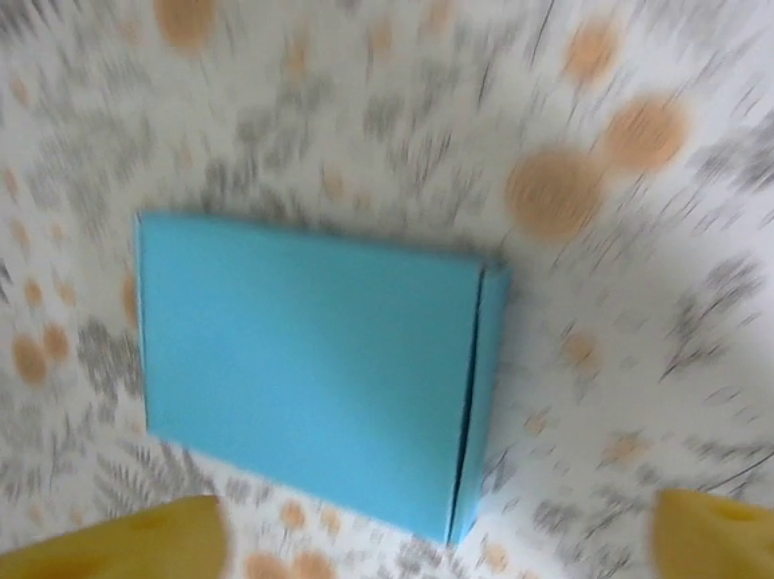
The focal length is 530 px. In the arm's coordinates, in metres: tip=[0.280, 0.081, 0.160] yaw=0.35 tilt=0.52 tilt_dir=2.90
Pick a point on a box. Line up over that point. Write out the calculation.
Box: pixel (323, 362)
Where the gripper would land: (581, 352)
Gap right in the picture ≈ -0.111 m
Gap up in the picture ≈ -0.006 m
Picture right, in the arm's axes = (cos(yaw), sin(yaw)) = (cos(0.35), sin(0.35)) = (0.939, 0.343)
Picture up, in the arm's axes = (-sin(yaw), cos(yaw)) = (-0.343, 0.939)
Move = gap right · picture right + gap up · picture up = -0.111 · (0.939, 0.343) + (-0.006) · (-0.343, 0.939) = (-0.102, -0.044) m
New position = tip + move = (0.280, 0.081) + (-0.102, -0.044) = (0.178, 0.037) m
Distance to move = √((-0.102)² + (-0.044)²) = 0.111 m
Lined up already (within 0.02 m)? 0.111 ≥ 0.02, so no
